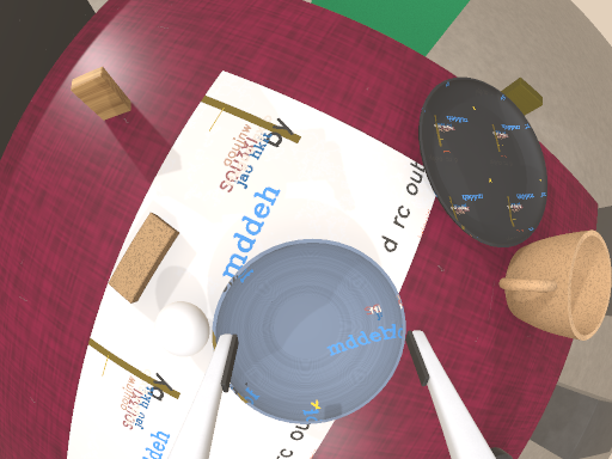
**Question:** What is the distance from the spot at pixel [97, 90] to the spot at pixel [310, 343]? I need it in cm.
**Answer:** 26.0

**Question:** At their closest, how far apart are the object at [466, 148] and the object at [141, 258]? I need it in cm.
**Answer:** 19.9

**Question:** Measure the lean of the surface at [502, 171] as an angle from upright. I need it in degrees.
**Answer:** 90

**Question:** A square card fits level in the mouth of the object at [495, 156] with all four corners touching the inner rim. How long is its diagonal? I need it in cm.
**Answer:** 16.9

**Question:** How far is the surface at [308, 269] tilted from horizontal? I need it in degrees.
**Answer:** 35

